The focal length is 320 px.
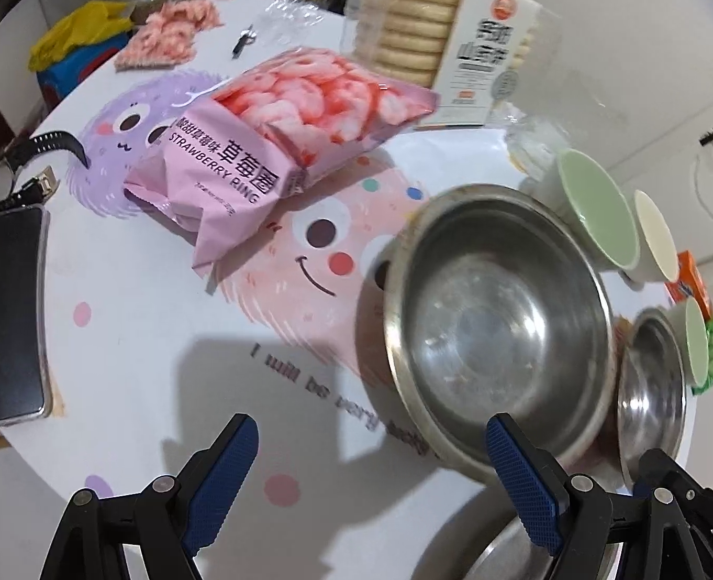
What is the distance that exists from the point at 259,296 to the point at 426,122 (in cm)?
20.1

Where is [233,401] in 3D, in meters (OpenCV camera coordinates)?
(-0.077, 0.066, 0.180)

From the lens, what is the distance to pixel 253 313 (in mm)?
196

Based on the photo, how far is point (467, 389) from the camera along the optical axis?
0.679 feet

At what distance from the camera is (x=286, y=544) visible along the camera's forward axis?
0.159 metres

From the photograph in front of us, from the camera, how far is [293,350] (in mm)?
195

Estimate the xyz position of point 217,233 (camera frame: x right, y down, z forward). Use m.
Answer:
(-0.070, -0.030, 0.152)

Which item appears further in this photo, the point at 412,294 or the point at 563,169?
the point at 563,169

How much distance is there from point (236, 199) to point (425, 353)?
0.491ft

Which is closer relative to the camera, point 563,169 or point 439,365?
point 439,365

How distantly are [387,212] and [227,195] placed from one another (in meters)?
0.117

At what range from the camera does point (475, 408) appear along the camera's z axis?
0.205 metres

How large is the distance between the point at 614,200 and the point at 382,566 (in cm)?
38.7

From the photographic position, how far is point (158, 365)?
176mm

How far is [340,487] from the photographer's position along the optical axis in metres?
0.176

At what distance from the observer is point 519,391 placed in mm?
214

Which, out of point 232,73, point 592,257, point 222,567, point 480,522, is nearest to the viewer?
point 222,567

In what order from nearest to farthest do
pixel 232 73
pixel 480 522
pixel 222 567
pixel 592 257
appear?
pixel 222 567, pixel 480 522, pixel 592 257, pixel 232 73

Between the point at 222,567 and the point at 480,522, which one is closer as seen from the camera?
the point at 222,567

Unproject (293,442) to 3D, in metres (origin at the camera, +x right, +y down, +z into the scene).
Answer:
(-0.039, 0.092, 0.180)

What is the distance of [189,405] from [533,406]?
0.245 metres

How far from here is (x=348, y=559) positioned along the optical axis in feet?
0.530

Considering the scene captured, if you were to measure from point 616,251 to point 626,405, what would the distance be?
16.1cm
